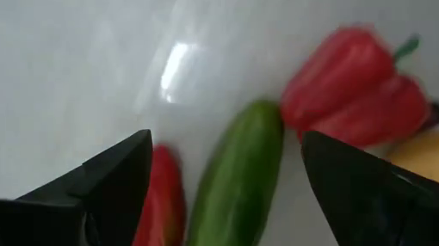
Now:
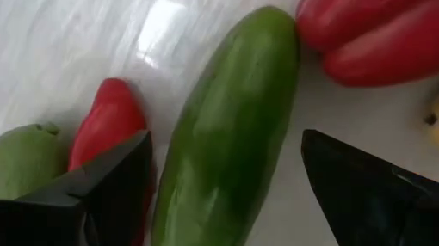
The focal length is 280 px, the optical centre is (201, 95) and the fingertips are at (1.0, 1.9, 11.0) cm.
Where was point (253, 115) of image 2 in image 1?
[254, 167]
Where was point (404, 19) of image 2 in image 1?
[347, 110]
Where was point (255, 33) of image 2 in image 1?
[253, 114]
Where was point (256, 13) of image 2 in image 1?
[253, 103]
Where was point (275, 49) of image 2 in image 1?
[266, 126]
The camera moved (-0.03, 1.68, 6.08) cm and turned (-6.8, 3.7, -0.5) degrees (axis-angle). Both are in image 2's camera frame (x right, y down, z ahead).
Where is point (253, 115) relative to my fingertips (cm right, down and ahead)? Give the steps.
Same point in image 1: (254, 167)
Lens distortion: small
Without the rotation = (254, 167) rotated by (6.8, -3.7, 0.5) degrees = (234, 132)
Parallax in x = 234 − 253 = -19 px
Pixels from centre = 234 − 201 = 33 px
Depth = (focal length × move right − pixels from centre × move ahead) ÷ parallax = (280 × (-0.03) − 33 × 6.08) ÷ (-19) = (-8.4 − 200.64) ÷ (-19) = -209.04 ÷ (-19) = 11.0 cm
Right of the camera = (x − centre x) × depth ÷ focal length = (253 − 201) × 11.0 ÷ 280 = 2.0 cm
Down from the camera = (y − centre y) × depth ÷ focal length = (115 − 95) × 11.0 ÷ 280 = 0.8 cm
From the fingertips = (right, down, depth) − fingertips = (2.0, 0.8, 11.0) − (1.0, 1.9, 11.0) = (1.0, -1.1, 0.0) cm
Is that point where the fingertips would close? maybe
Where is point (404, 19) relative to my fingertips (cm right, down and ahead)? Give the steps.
Same point in image 1: (347, 110)
Lens distortion: small
Without the rotation = (347, 110) rotated by (6.8, -3.7, 0.5) degrees = (325, 78)
Parallax in x = 325 − 404 = -79 px
Pixels from centre = 325 − 201 = 124 px
Depth = (focal length × move right − pixels from centre × move ahead) ÷ parallax = (280 × (-0.03) − 124 × 6.08) ÷ (-79) = (-8.4 − 753.92) ÷ (-79) = -762.32 ÷ (-79) = 9.6 cm
Right of the camera = (x − centre x) × depth ÷ focal length = (404 − 201) × 9.6 ÷ 280 = 7.0 cm
Down from the camera = (y − centre y) × depth ÷ focal length = (19 − 95) × 9.6 ÷ 280 = -2.6 cm
From the fingertips = (right, down, depth) − fingertips = (7.0, -2.6, 9.6) − (1.0, 1.9, 11.0) = (6.0, -4.5, -1.4) cm
Is that point where the fingertips would close? no
